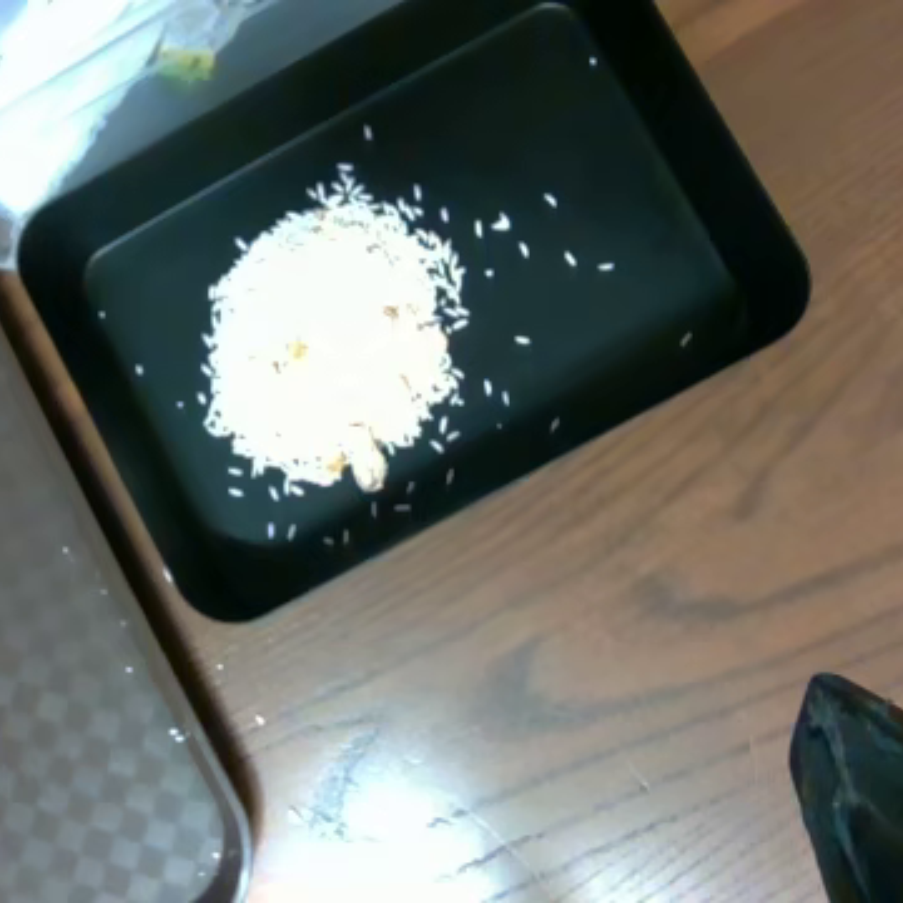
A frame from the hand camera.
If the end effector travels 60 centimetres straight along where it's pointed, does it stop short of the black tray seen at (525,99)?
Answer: no
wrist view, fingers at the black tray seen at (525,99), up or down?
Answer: up
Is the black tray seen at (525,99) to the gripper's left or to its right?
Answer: right
